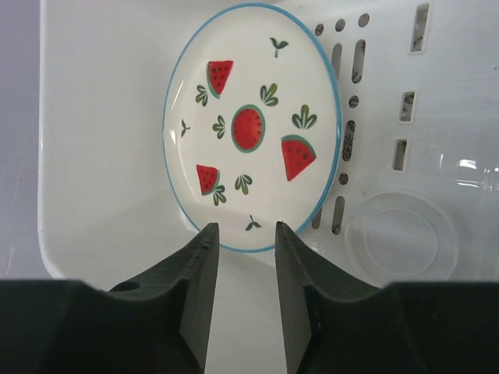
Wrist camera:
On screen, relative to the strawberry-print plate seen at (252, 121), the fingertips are lower.
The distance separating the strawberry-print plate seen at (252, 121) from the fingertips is 0.15 m.
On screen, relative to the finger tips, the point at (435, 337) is lower.
